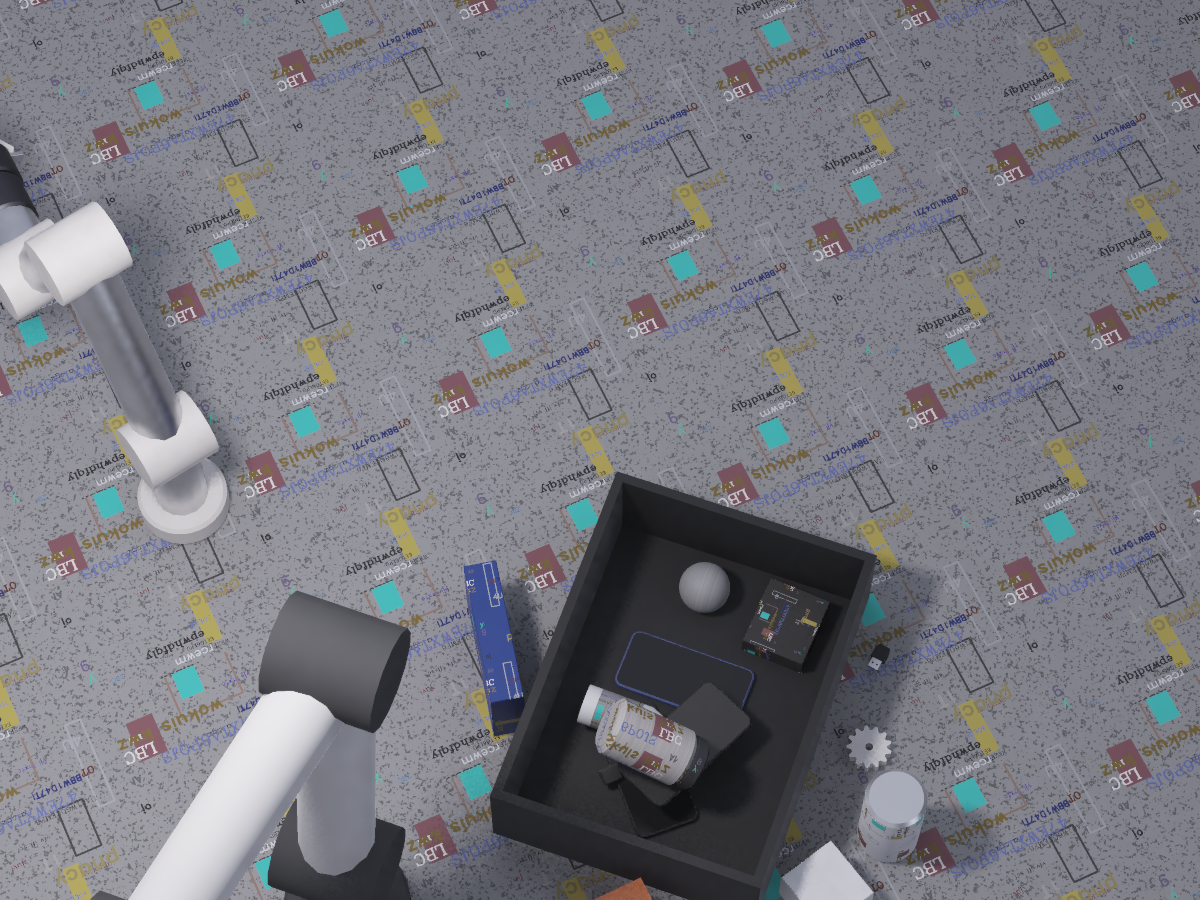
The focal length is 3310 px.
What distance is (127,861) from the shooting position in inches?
140.58

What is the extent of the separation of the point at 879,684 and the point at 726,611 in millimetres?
189

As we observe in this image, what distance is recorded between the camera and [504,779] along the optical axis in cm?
348.4

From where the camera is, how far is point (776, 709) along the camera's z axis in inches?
143.38

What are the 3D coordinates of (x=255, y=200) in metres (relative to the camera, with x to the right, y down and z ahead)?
(-0.409, -0.296, 3.919)

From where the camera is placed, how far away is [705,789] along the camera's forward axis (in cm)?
360.2

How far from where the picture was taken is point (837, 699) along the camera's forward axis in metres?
3.650

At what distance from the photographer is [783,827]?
3.491m

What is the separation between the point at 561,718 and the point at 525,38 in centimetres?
88.2

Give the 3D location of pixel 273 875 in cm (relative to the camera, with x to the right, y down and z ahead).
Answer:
(-33.1, 43.2, 335.4)

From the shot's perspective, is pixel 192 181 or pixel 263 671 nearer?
pixel 263 671

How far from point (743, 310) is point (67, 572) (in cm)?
83.5

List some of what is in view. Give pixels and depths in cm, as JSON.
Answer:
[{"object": "gear", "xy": [865, 754], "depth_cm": 360.9}]

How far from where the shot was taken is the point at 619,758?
3492 millimetres

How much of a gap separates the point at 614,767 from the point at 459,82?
2.964 ft

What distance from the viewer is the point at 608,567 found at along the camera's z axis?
3.714 m

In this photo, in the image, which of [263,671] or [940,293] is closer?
[263,671]

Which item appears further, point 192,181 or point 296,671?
point 192,181
